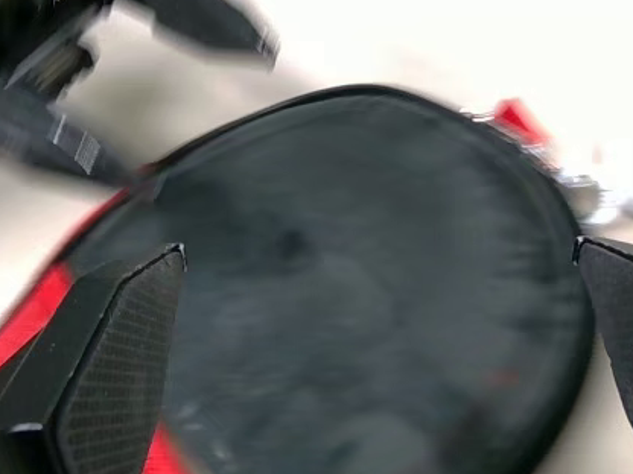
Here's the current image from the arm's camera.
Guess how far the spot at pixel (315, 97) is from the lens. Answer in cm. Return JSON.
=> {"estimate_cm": 25.3}
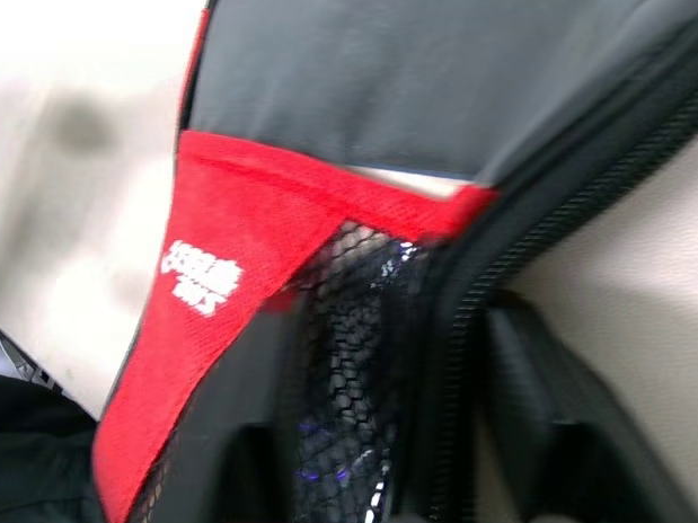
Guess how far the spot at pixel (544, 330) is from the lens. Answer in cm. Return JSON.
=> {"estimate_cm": 7.0}
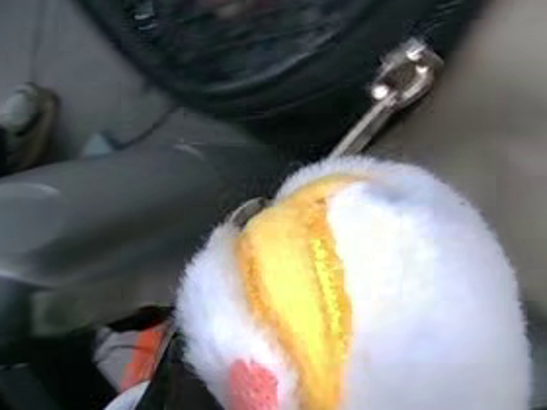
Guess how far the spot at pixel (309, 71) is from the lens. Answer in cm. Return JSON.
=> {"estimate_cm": 12.9}
